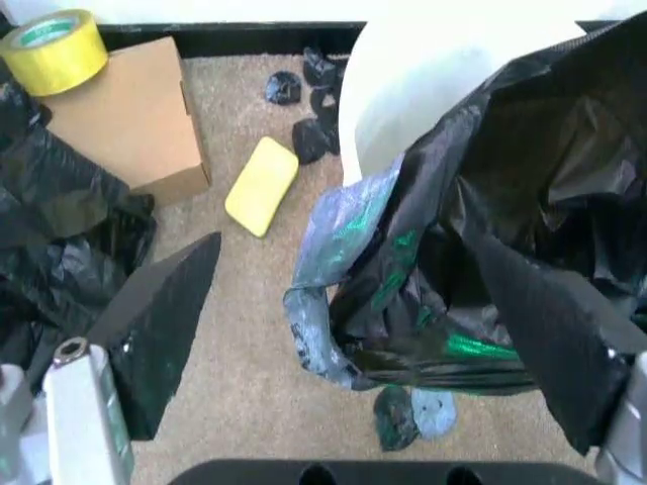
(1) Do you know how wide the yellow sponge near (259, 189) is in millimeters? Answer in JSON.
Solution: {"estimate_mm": 70}
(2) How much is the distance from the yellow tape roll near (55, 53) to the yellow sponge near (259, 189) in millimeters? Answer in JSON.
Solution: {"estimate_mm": 304}
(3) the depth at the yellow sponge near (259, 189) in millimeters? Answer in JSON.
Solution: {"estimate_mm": 506}
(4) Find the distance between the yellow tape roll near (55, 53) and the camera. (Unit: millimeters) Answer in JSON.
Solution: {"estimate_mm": 443}
